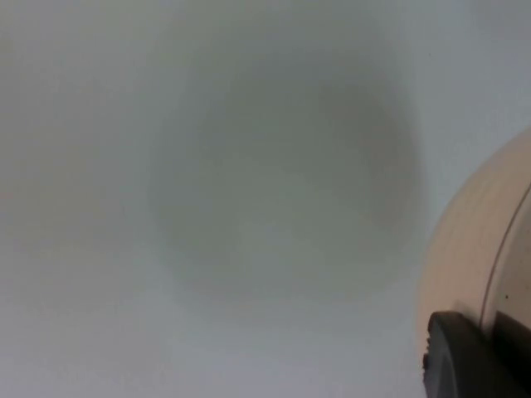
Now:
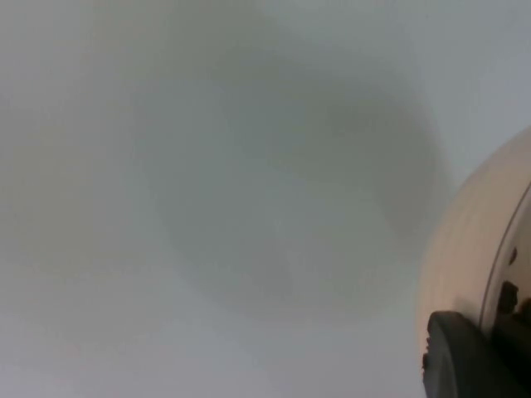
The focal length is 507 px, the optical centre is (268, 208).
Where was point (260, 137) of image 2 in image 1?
[345, 173]
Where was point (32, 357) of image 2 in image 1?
[116, 350]
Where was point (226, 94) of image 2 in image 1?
[321, 130]
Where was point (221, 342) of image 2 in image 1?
[283, 358]
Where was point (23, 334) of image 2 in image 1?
[111, 327]
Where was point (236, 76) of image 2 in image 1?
[332, 115]
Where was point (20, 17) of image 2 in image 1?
[158, 32]
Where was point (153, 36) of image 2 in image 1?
[268, 68]
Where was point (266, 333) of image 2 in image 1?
[323, 355]
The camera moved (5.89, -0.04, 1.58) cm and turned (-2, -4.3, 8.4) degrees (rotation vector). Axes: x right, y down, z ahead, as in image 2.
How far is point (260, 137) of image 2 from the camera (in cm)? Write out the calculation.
Same point in image 1: (345, 173)
Lens distortion: small
Without the rotation = (345, 173) rotated by (2, 4.3, -8.4) degrees = (377, 141)
Disparity in x = 377 - 260 = 117 px
Pixels from centre = 377 - 268 = 109 px
Depth = (focal length * move right - pixels from centre * move ahead) / disparity = (507 * 5.89 - 109 * 1.58) / 117 = (2986.23 - 172.22) / 117 = 2814.01 / 117 = 24.1 cm
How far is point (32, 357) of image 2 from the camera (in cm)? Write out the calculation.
Same point in image 1: (116, 350)
Lens distortion: small
Without the rotation = (116, 350) rotated by (2, 4.3, -8.4) degrees = (178, 346)
Disparity in x = 178 - 32 = 146 px
Pixels from centre = 178 - 268 = -90 px
Depth = (focal length * move right - pixels from centre * move ahead) / disparity = (507 * 5.89 - (-90) * 1.58) / 146 = (2986.23 - (-142.2)) / 146 = 3128.43 / 146 = 21.4 cm
